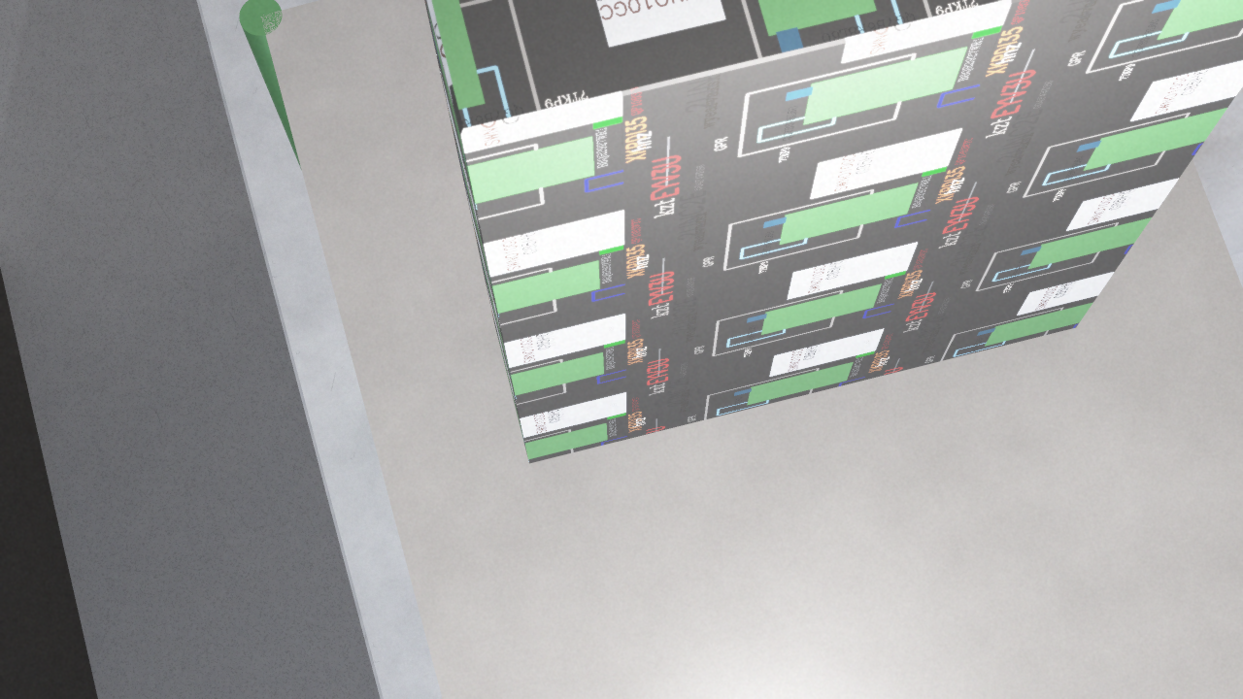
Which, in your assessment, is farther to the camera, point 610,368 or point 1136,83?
point 610,368

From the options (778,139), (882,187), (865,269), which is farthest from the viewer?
(865,269)

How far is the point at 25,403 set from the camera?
2.110 meters

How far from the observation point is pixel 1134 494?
0.742 metres

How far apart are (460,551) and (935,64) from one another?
31.5cm

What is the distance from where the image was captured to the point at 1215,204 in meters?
1.237

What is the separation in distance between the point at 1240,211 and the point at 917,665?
630mm

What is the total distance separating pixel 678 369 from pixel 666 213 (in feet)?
0.492

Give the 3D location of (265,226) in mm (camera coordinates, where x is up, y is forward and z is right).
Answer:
(78, 1372, -227)

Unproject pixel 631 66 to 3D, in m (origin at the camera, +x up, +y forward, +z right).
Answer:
(0.060, 0.455, 0.002)

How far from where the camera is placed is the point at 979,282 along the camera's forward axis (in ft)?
2.190

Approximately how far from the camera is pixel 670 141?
48.6 cm

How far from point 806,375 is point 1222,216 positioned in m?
0.622

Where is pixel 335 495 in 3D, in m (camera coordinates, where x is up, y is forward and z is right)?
(-0.090, 1.323, -0.176)

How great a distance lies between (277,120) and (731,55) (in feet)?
3.190

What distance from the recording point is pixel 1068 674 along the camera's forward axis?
725 millimetres

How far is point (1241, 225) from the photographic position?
1299 millimetres

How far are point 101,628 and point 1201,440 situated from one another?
1.520m

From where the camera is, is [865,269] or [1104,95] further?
[865,269]

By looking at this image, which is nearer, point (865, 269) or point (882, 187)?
point (882, 187)

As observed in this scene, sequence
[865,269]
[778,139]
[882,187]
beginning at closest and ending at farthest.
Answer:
[778,139]
[882,187]
[865,269]

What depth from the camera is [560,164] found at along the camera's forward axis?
482mm

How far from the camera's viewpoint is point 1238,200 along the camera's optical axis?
4.076 ft
